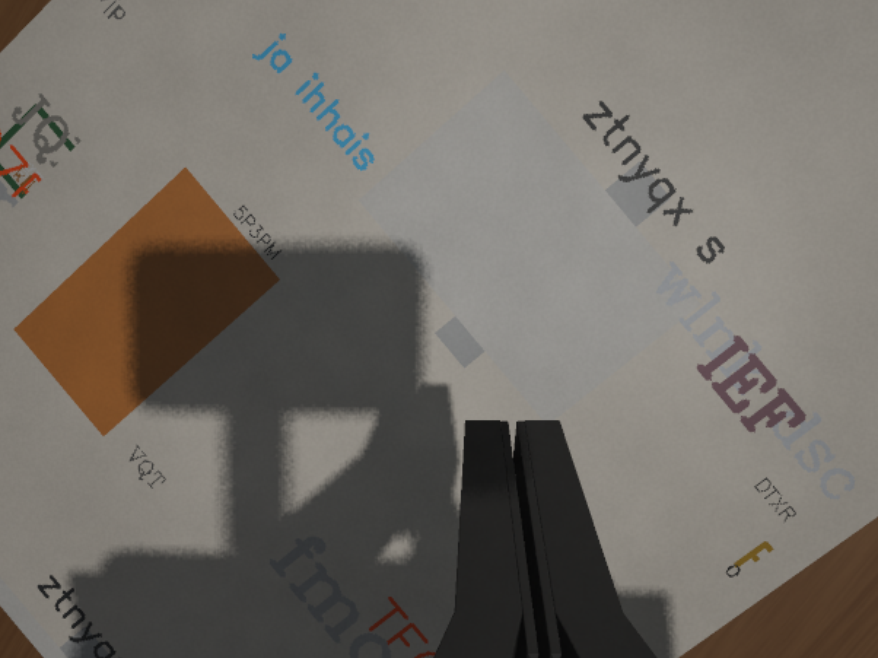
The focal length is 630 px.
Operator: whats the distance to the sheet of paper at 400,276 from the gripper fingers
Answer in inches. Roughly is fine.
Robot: Approx. 3 inches.
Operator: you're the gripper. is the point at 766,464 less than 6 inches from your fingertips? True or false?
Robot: True.
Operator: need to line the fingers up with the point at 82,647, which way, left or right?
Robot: Left.
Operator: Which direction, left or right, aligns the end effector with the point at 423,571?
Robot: Left.
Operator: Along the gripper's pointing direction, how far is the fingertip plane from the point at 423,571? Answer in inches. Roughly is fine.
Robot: Approx. 1 inch.
